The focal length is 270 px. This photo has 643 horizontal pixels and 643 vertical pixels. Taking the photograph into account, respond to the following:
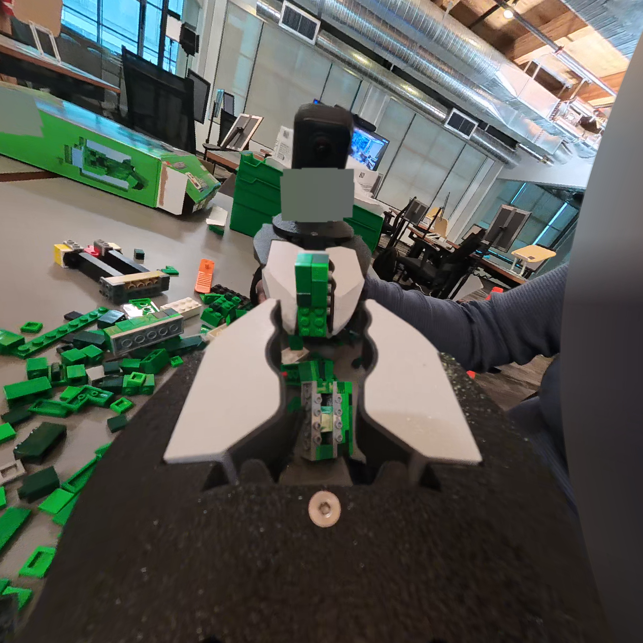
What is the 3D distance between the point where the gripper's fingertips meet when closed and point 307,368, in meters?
0.069

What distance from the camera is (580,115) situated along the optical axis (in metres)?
4.143

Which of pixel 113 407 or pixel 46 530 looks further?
pixel 113 407

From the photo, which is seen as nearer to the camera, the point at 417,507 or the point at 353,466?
the point at 417,507

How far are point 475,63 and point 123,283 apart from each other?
5552 millimetres

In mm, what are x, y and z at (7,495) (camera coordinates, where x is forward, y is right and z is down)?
(112, -130, 72)

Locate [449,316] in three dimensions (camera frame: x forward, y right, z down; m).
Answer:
(0.363, 0.173, -0.006)

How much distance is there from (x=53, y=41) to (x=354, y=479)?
3009 mm

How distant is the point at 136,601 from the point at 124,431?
37 mm

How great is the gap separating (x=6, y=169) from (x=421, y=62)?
18.955 ft

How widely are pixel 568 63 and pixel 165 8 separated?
4439 mm

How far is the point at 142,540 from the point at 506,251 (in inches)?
102.54

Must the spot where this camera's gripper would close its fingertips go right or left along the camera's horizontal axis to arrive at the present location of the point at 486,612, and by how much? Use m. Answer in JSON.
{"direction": "right", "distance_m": 0.023}

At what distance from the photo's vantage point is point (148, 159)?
401 mm

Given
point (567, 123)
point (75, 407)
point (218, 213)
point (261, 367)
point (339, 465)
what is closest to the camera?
point (261, 367)

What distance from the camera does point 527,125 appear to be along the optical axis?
4526 mm

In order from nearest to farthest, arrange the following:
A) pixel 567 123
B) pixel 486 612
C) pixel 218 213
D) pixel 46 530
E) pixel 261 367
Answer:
pixel 486 612 → pixel 261 367 → pixel 46 530 → pixel 218 213 → pixel 567 123

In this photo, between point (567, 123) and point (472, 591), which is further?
point (567, 123)

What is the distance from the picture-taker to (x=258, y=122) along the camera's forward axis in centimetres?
193.4

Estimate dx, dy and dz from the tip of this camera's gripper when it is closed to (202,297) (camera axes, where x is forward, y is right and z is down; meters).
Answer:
(0.136, -0.124, -0.016)

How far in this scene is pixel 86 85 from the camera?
2044mm

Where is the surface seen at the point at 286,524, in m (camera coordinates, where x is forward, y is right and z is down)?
(0.047, -0.006, 0.036)

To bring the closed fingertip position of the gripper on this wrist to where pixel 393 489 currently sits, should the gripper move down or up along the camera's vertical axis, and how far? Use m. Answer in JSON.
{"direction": "down", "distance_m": 0.042}

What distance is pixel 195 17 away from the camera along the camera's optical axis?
4973mm

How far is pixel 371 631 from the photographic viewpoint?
0.037 m

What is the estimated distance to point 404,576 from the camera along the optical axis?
0.137ft

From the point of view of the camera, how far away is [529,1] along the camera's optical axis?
3.143 metres
